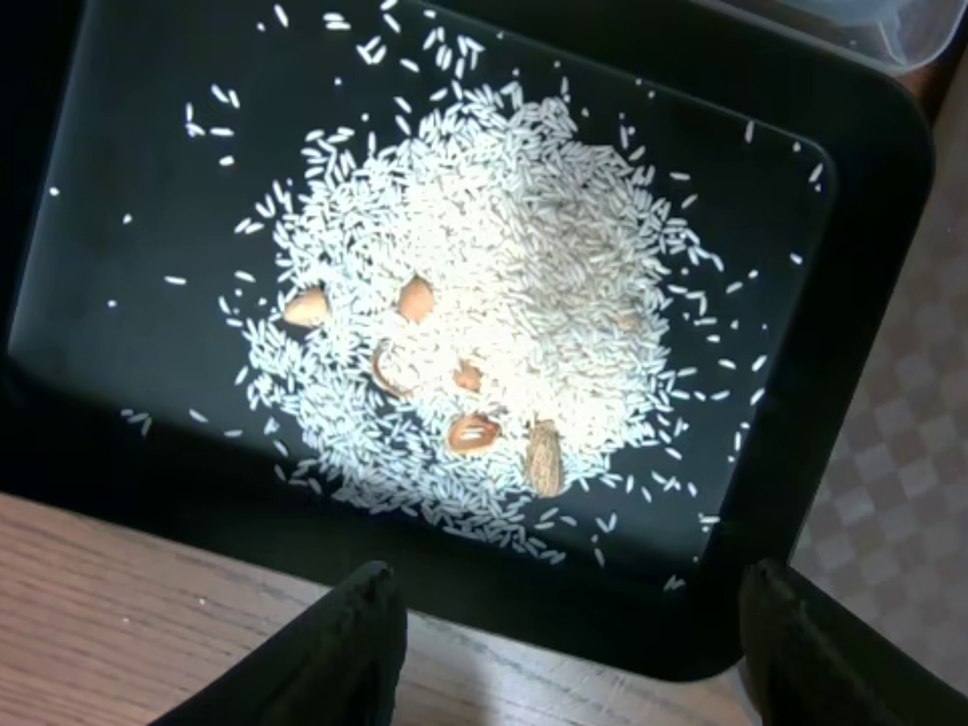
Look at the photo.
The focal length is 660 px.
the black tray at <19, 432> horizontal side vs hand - left
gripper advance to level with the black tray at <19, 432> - 11 cm
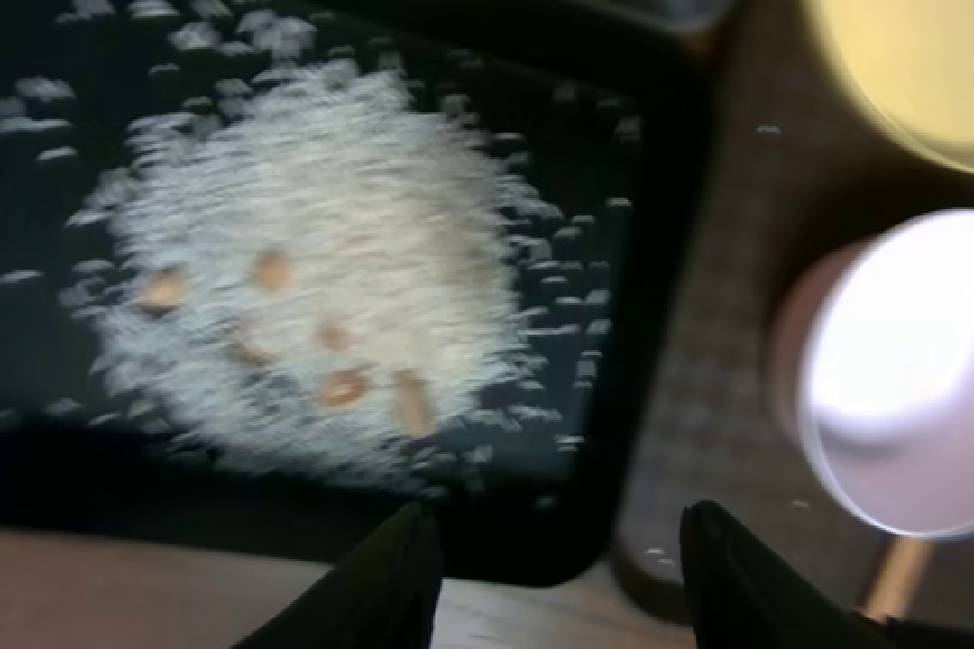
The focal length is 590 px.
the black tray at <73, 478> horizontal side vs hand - left
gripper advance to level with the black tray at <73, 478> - 8 cm
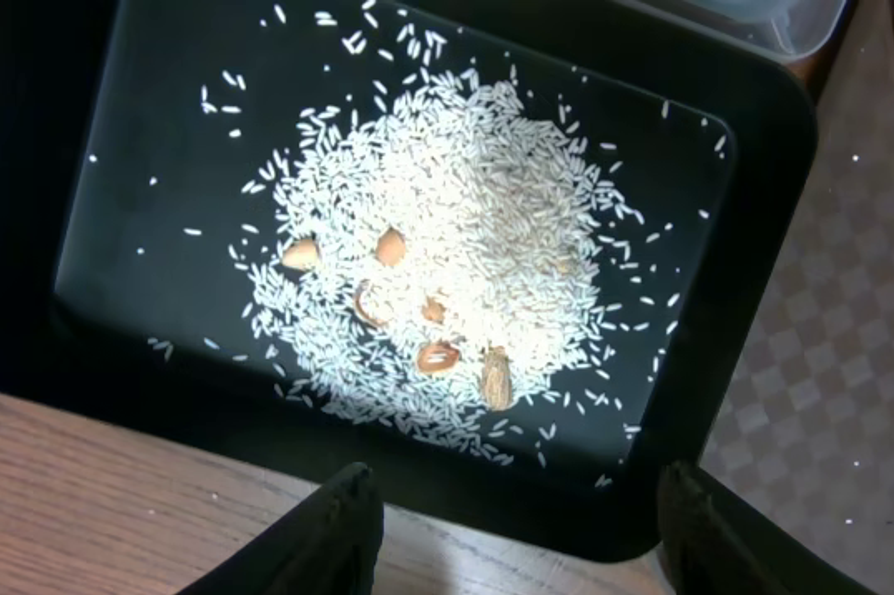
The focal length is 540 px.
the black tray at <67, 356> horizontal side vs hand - left
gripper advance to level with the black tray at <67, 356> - 11 cm
